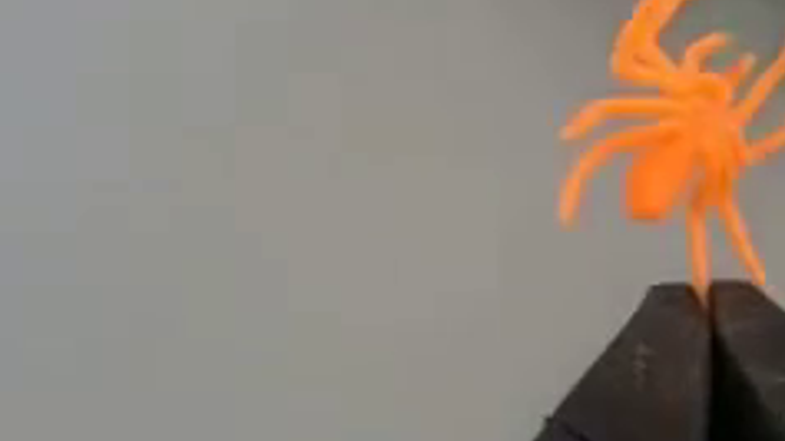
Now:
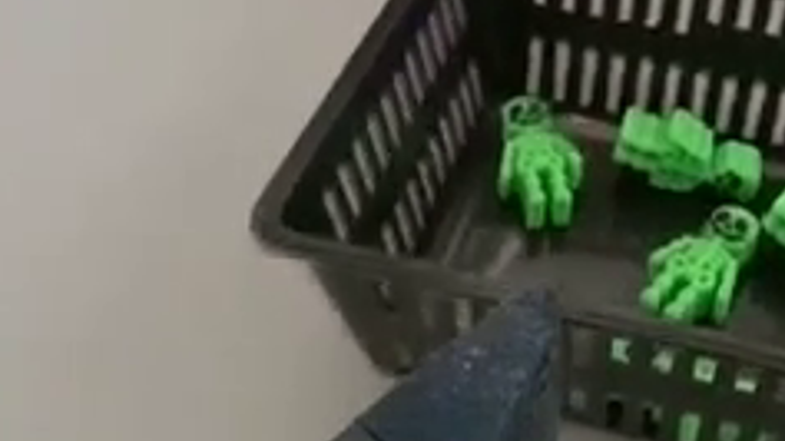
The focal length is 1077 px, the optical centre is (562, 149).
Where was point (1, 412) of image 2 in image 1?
out of view
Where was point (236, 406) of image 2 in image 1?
out of view
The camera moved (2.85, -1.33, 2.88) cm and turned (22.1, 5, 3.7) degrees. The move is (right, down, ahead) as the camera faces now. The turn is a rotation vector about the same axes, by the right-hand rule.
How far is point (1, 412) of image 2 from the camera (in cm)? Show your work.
Same point in image 1: out of view, so can't triangulate
Depth by eye: about 21.2 cm
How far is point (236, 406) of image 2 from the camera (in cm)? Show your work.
Same point in image 1: out of view, so can't triangulate
Depth by eye: about 21.7 cm
